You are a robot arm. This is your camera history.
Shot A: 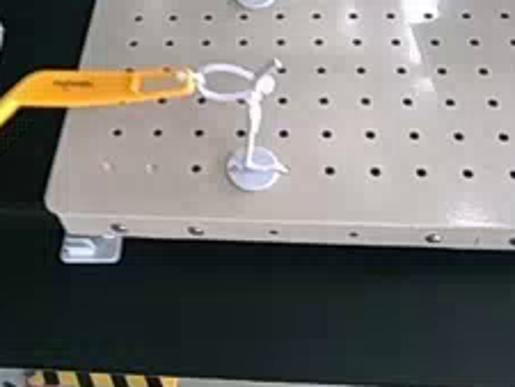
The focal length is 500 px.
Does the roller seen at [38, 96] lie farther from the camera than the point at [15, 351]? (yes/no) no
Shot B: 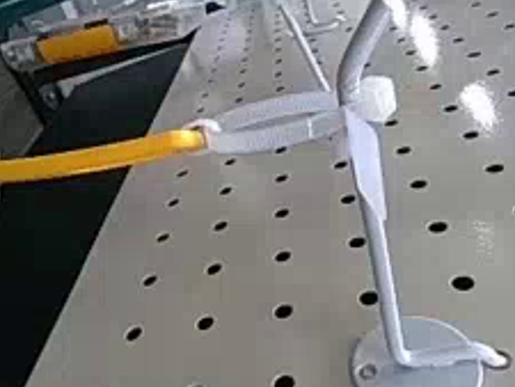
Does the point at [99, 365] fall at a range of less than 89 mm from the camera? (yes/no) no
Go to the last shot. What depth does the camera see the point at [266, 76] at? roughly 375 mm
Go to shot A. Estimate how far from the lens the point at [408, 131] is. roughly 346 mm
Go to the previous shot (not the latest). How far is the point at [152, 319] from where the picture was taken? roughly 343 mm
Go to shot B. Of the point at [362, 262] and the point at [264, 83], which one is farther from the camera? the point at [264, 83]
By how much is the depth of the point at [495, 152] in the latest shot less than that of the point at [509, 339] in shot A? 122 mm
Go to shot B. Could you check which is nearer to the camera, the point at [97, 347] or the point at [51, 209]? the point at [97, 347]
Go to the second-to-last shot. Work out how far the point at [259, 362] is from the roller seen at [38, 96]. roughly 215 mm
